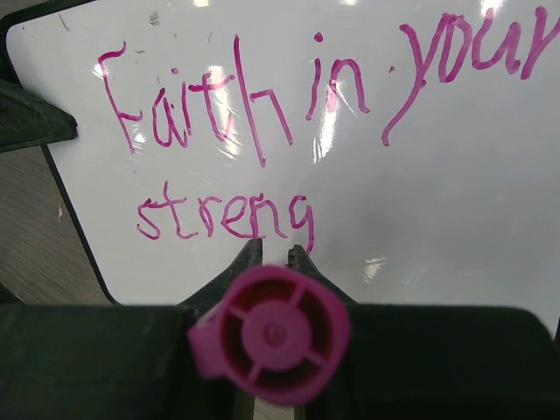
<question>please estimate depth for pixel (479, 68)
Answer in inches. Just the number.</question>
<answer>4.9</answer>
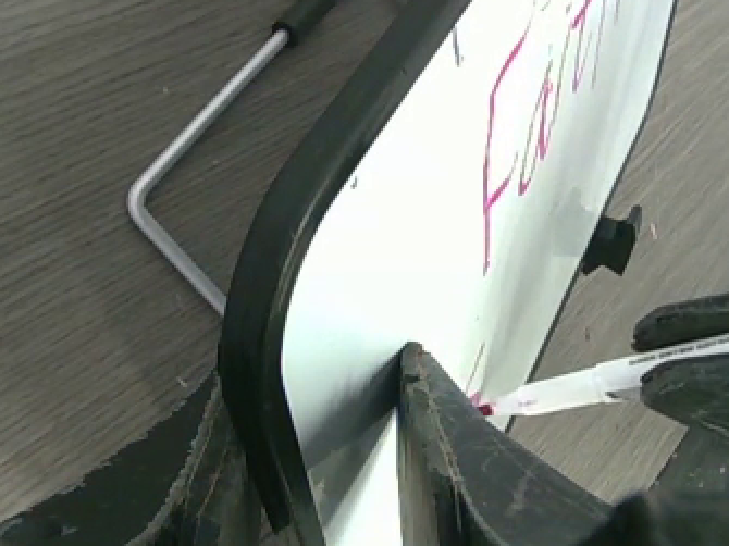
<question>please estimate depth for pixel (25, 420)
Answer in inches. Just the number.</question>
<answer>8.2</answer>
